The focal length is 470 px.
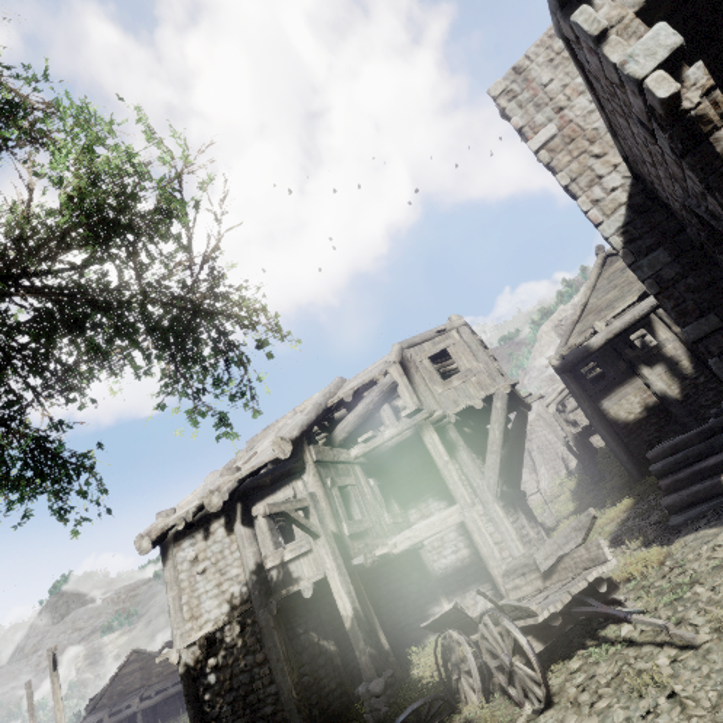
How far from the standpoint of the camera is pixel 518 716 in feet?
18.7

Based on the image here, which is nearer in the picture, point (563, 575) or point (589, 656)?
point (589, 656)

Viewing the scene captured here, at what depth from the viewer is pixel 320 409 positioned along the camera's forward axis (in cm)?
1333

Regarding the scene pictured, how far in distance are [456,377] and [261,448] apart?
21.4 ft

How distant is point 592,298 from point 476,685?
18.6 meters

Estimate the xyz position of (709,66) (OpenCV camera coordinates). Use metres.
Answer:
(4.78, -4.04, 6.45)

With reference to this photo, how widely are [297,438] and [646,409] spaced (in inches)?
612

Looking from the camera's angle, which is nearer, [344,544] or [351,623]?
[351,623]

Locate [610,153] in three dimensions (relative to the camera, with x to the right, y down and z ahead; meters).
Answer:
(5.59, -4.65, 10.52)

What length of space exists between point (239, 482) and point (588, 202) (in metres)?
10.6

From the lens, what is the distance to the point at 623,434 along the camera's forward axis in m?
19.5

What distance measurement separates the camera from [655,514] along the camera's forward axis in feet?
37.7

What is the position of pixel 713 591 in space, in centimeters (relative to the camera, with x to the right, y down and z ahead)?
(443, 291, 577)

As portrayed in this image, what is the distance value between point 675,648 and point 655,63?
243 inches

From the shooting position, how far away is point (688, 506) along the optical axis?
9518mm

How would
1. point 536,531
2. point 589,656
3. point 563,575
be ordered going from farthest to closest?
point 536,531, point 563,575, point 589,656

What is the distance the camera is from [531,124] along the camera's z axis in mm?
11739

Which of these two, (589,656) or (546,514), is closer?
(589,656)

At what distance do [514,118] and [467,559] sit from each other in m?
12.1

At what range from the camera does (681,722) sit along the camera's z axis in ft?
12.6

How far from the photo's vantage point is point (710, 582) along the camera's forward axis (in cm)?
605

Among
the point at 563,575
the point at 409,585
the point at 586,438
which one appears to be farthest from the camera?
the point at 586,438

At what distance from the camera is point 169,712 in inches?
1428
